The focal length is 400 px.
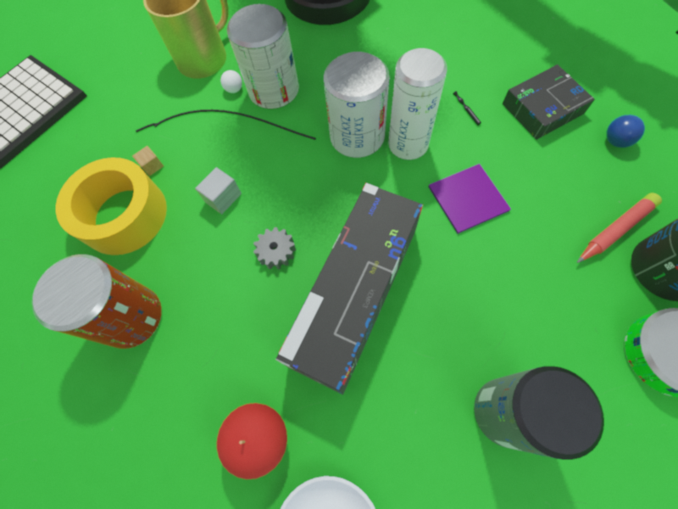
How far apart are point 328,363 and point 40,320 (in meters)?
0.263

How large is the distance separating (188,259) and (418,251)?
11.10 inches

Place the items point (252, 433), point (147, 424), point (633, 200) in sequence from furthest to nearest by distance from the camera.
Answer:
point (633, 200)
point (147, 424)
point (252, 433)

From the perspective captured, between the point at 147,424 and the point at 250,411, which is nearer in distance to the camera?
the point at 250,411

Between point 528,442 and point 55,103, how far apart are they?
0.716 metres

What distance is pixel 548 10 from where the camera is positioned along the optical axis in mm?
618

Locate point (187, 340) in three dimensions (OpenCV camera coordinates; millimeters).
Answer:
(-173, 98, 456)

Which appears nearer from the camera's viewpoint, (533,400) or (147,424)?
(533,400)

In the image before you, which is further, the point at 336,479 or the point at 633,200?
the point at 633,200

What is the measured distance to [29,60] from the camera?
0.614 metres

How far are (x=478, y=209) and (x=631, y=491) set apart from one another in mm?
319

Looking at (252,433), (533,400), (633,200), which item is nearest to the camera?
(533,400)

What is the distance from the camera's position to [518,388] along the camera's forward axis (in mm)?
307

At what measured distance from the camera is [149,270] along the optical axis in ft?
1.611

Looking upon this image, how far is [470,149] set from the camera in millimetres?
531

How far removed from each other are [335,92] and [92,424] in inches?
17.49

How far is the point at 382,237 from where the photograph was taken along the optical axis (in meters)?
0.415

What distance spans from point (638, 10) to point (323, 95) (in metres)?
0.500

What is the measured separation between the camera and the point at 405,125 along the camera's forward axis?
46.8 centimetres

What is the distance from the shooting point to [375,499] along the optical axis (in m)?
0.388

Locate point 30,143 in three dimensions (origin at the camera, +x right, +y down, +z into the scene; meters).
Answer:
(-0.443, -0.159, 0.575)

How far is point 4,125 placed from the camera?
1.863 ft

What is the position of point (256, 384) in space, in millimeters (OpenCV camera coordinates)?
(-90, 141, 434)
